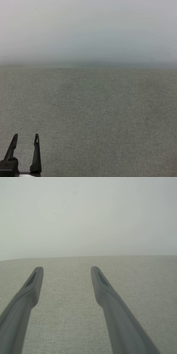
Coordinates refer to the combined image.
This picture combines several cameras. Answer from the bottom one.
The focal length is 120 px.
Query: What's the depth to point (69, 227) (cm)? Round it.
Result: ~64 centimeters
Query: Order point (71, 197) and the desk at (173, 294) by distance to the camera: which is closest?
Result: the desk at (173, 294)
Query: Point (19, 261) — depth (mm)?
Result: ~464 millimeters
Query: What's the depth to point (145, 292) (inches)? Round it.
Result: ~12 inches
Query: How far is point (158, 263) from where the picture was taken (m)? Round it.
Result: ~0.45 meters
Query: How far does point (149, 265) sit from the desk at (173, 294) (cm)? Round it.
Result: ~15 centimeters
